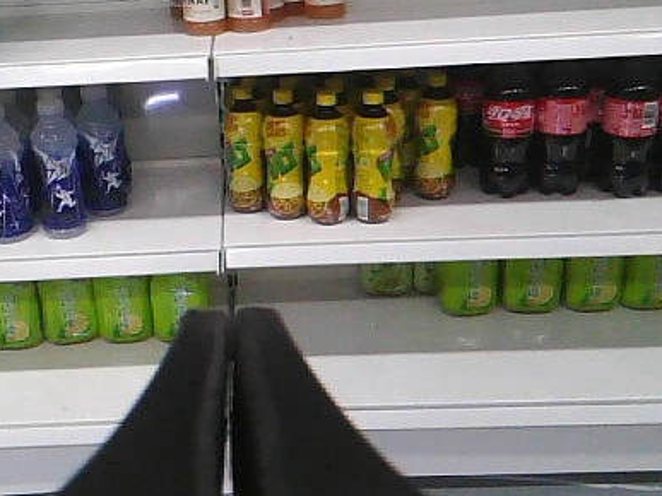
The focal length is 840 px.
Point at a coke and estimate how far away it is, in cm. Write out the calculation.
Position in the image: (508, 110)
Opposite edges: (483, 129), (533, 131)
Span in the image = √((533 - 483)² + (131 - 129)²) = 50 px
Physical span ≈ 7.5 cm
Distance from the camera = focal length × physical span / span in the image = 840 × 7.5 / 50 = 126.0 cm
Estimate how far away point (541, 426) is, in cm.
129.6
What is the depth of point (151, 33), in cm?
129.2
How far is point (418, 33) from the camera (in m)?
1.184
